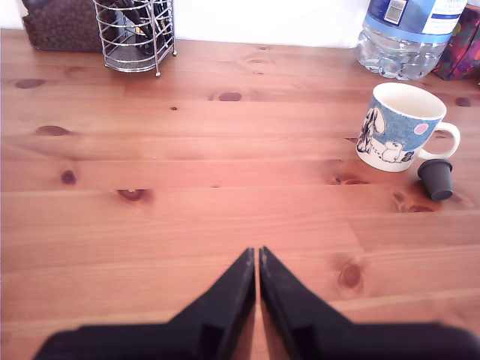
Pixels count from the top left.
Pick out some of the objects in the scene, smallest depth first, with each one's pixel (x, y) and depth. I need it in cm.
blue and white mug: [400, 118], 37.3 cm
bag of coffee beans: [52, 25], 52.6 cm
metal wire basket: [134, 53], 54.7 cm
clear plastic water bottle: [406, 40], 57.5 cm
dark patterned box: [460, 59], 62.3 cm

